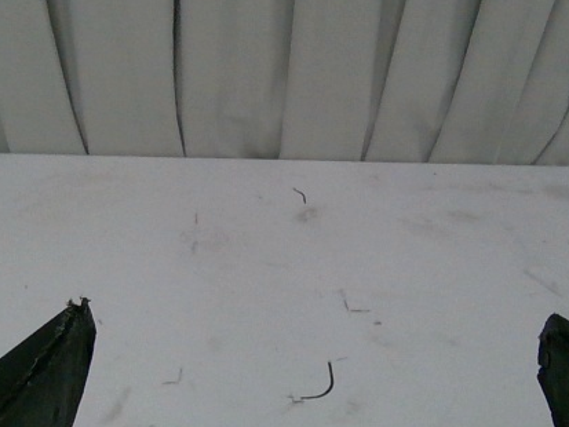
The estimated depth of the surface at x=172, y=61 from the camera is 60.6 cm.
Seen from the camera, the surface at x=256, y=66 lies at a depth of 61.8 cm.
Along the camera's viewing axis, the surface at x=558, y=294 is 51.8 cm out.
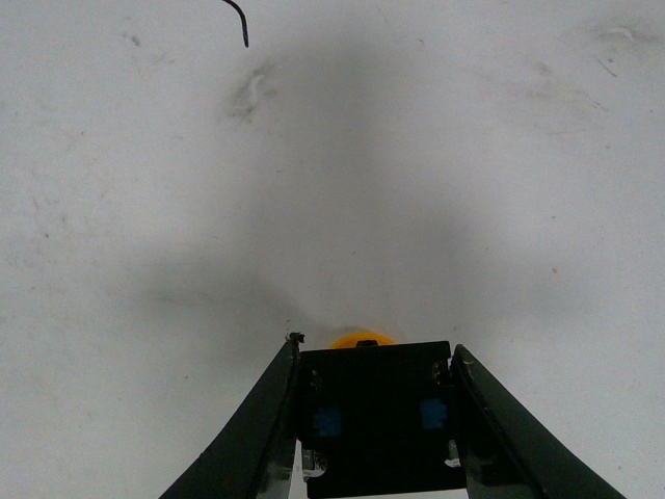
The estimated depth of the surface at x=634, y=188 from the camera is 17.5 cm.
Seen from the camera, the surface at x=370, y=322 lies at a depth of 16.4 cm.
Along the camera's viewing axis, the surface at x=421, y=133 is 18.0 cm out.
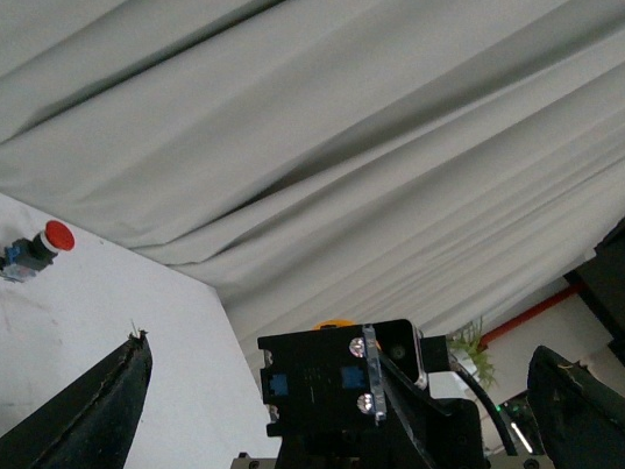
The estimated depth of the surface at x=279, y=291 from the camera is 106.1 cm.
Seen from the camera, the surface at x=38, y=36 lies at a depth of 37.8 cm.
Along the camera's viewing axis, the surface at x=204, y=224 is 78.1 cm out.
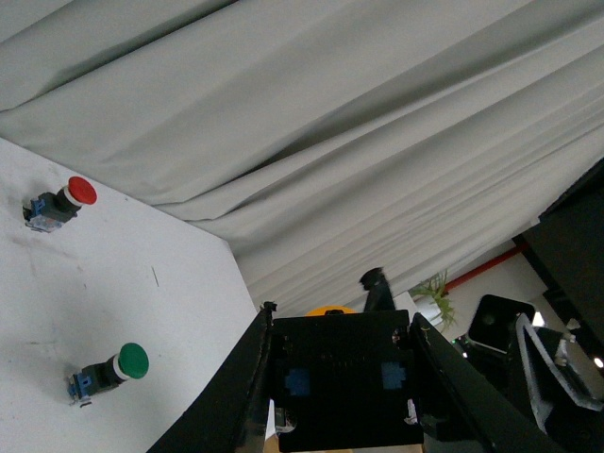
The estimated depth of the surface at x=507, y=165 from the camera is 119.9 cm.
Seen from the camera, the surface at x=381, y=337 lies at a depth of 8.7 cm.
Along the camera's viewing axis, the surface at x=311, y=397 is 8.4 cm out.
